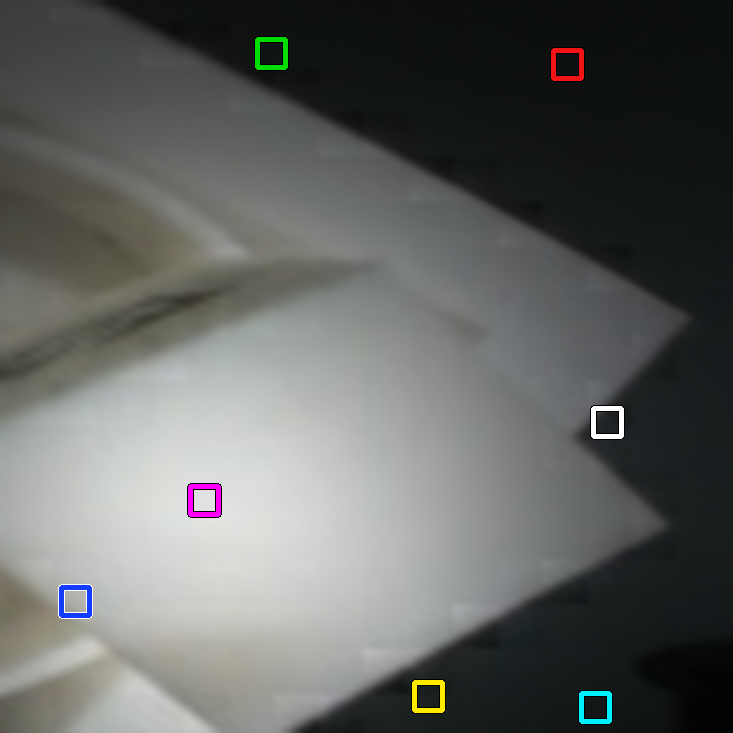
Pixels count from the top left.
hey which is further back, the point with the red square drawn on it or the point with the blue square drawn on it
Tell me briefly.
The point with the red square drawn on it is more distant.
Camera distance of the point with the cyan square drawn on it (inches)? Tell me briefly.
8.4 inches from the camera.
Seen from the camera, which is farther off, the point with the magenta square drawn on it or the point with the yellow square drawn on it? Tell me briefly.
I think the point with the yellow square drawn on it.
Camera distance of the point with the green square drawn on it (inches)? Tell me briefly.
I'd estimate 7.7 inches.
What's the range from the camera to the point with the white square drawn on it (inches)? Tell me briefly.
8.5 inches, roughly.
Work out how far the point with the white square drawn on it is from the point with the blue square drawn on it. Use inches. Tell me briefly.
5.5 inches
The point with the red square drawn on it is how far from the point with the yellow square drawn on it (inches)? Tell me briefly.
Approximately 5.9 inches.
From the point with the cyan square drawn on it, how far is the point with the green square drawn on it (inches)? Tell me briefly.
That's roughly 6.1 inches.
